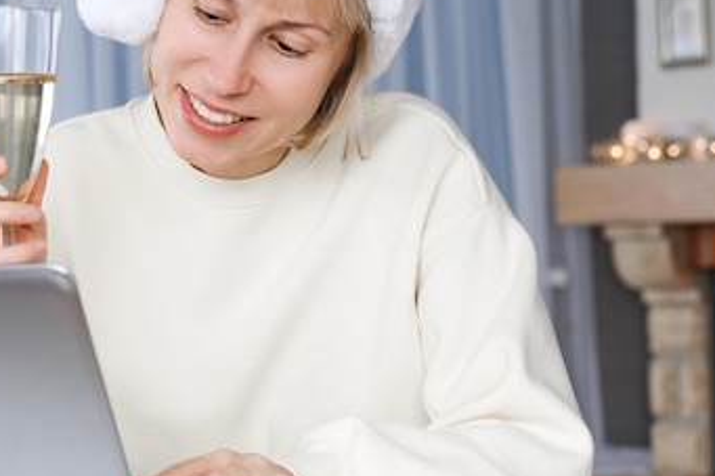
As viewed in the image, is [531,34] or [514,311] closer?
[514,311]

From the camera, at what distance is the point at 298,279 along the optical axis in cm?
165

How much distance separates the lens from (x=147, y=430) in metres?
1.62

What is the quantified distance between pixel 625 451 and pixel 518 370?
3.79 meters

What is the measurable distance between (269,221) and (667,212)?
3.10m

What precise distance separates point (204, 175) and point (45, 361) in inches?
27.0

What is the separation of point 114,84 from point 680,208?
5.23 ft

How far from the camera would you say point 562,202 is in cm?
483

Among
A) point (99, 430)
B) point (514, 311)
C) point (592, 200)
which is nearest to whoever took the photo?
point (99, 430)

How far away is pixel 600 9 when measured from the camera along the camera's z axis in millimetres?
5230

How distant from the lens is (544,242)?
17.0 feet

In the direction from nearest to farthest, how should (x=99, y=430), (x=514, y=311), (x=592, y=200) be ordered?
(x=99, y=430), (x=514, y=311), (x=592, y=200)

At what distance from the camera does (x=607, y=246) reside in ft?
17.1

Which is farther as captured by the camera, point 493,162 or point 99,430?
point 493,162

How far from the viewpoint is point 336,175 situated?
67.1 inches

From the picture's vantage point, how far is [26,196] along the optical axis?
1.29 m

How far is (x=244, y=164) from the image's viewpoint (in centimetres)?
168

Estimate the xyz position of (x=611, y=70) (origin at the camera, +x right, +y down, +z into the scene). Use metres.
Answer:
(0.70, -0.46, 5.23)

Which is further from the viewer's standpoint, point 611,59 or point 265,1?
point 611,59

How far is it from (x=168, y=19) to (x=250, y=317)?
27cm

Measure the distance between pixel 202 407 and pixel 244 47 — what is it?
31 centimetres

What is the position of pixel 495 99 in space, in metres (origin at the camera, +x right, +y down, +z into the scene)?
(0.38, -0.38, 5.21)

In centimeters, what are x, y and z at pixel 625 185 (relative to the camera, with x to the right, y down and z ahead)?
(67, -13, 472)
